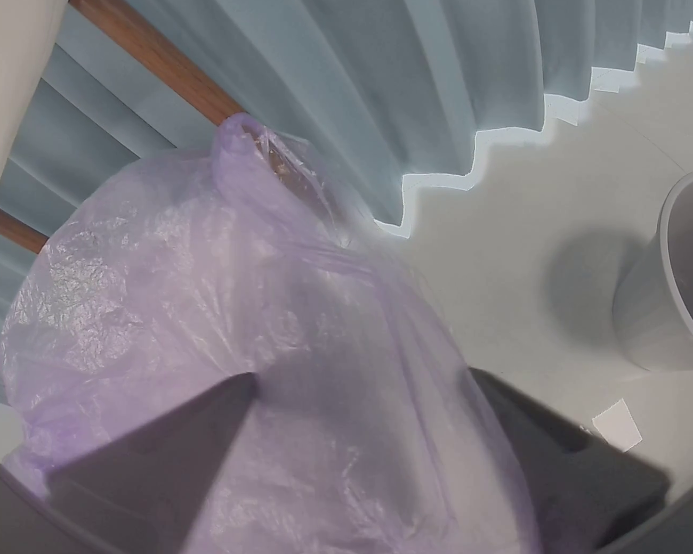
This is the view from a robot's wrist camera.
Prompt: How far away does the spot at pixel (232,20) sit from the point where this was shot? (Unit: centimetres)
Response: Depth: 20.5 cm.

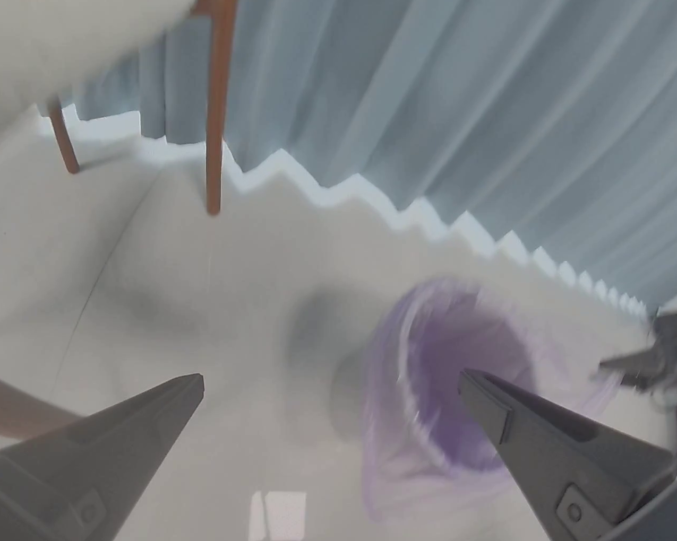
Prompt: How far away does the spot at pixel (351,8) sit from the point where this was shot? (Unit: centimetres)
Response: Depth: 34.2 cm.

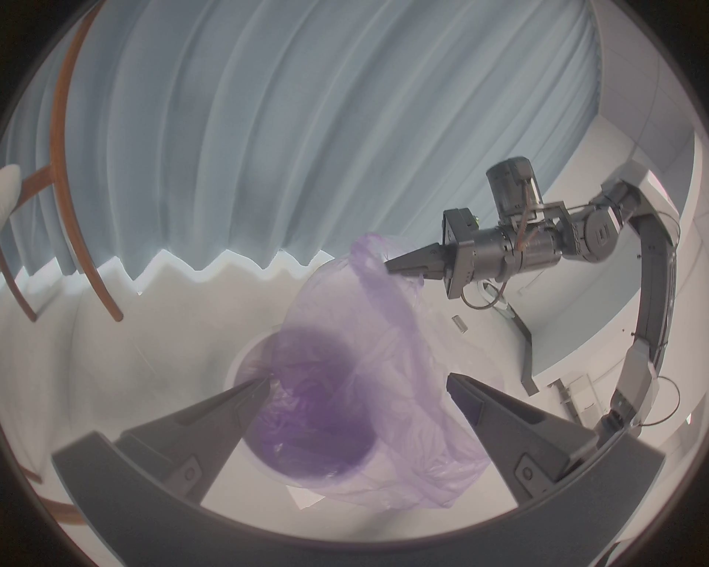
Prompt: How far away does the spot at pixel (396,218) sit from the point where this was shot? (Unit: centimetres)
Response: Depth: 76.9 cm.

